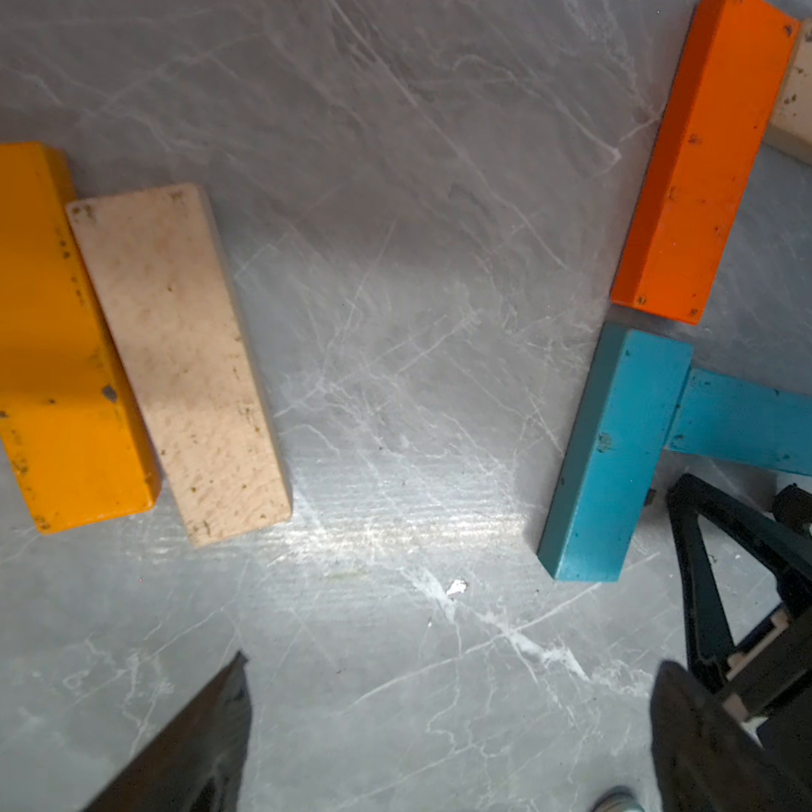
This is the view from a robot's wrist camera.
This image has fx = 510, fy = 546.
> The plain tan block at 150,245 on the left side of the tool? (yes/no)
yes
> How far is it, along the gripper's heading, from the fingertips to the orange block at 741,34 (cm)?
11.8 centimetres
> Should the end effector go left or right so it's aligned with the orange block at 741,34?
right
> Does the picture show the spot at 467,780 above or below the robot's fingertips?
below
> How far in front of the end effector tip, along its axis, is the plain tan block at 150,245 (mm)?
64 millimetres
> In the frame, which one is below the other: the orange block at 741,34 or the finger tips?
the finger tips
